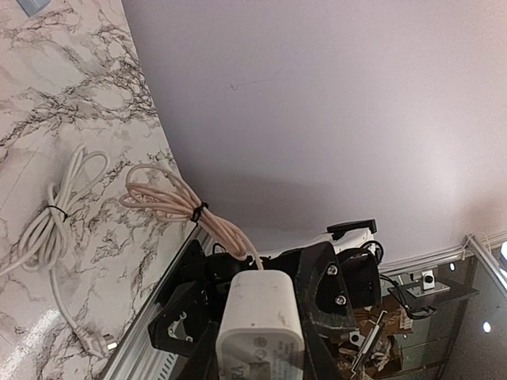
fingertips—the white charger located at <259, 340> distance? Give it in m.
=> The white charger located at <259, 340> sits 0.019 metres from the gripper's fingertips.
